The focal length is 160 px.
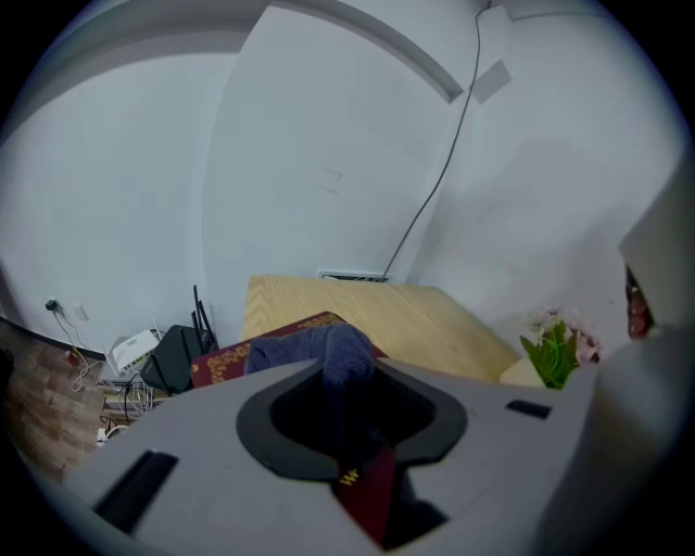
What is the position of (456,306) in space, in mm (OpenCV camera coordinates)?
(359, 98, 479)

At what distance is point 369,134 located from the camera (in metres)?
0.362

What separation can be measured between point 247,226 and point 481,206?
28.19 inches

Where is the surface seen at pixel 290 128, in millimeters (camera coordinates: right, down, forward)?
(-133, -345, 292)

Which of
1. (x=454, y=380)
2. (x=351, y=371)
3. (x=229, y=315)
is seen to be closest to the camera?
(x=454, y=380)

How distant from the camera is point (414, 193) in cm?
50.4

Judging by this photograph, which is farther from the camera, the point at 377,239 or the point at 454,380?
the point at 377,239

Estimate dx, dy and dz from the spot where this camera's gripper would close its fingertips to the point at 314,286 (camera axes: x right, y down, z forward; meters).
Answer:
(-0.077, -0.034, 0.224)

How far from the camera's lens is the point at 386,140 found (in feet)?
1.265

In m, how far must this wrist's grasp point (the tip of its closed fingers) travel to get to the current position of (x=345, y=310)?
0.185

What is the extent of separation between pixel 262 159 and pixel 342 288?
0.356 m

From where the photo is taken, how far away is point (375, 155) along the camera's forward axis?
400 mm

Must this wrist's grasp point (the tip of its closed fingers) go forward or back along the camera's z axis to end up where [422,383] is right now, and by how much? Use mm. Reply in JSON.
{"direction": "back", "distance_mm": 43}

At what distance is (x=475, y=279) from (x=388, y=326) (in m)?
0.407

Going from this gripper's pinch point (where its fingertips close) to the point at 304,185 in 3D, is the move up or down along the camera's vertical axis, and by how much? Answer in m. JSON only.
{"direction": "up", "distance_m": 0.287}

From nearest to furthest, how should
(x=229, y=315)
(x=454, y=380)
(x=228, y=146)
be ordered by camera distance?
(x=454, y=380) → (x=228, y=146) → (x=229, y=315)

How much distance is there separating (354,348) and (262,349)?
0.078 meters

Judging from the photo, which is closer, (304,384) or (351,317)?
(304,384)

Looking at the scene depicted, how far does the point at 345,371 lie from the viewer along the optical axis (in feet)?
0.280

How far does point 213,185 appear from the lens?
0.286 meters

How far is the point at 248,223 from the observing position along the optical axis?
367 mm

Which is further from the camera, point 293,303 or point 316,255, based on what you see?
point 316,255

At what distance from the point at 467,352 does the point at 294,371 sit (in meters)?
0.353

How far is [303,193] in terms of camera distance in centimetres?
38.7

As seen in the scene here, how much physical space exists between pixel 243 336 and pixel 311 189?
369 millimetres

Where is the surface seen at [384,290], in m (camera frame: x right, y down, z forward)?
(0.097, 0.035, 0.423)

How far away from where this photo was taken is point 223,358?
0.104 metres
